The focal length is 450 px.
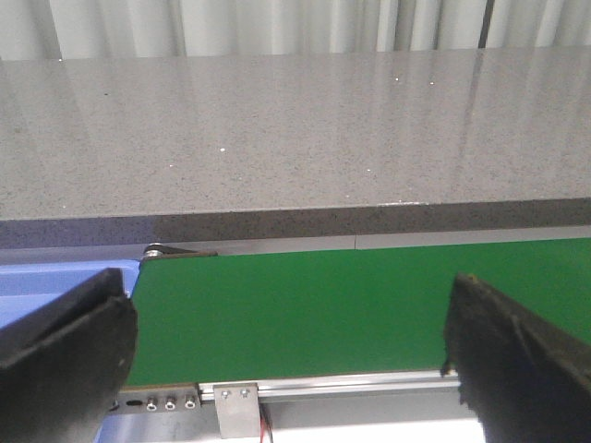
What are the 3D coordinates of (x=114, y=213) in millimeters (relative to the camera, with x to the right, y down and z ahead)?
(-199, 14, 499)

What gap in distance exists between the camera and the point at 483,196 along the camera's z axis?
0.515m

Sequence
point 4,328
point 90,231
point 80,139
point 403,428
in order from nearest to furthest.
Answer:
point 4,328
point 403,428
point 90,231
point 80,139

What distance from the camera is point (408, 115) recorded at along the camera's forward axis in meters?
0.723

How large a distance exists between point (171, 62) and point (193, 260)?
67.2cm

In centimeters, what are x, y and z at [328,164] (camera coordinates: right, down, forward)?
(4.2, -4.7, 58.7)

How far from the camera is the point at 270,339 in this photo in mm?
382

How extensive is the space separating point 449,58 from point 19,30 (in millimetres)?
945

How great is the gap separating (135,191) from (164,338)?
0.707ft

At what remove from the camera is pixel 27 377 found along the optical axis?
0.220ft

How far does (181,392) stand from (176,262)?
0.151 m

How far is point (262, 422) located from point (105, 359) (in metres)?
0.335

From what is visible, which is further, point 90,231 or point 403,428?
point 90,231

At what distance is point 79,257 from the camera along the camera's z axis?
0.528 metres

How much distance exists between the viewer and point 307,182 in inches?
21.61

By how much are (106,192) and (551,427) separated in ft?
1.771

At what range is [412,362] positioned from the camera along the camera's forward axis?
0.359m

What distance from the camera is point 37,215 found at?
19.67 inches

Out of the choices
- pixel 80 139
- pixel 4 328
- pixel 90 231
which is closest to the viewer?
pixel 4 328

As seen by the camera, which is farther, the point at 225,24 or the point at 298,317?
the point at 225,24

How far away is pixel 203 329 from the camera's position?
1.287ft

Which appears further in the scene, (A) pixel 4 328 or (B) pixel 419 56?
(B) pixel 419 56

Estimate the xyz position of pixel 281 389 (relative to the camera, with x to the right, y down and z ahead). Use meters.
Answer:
(-0.012, 0.147, 0.353)
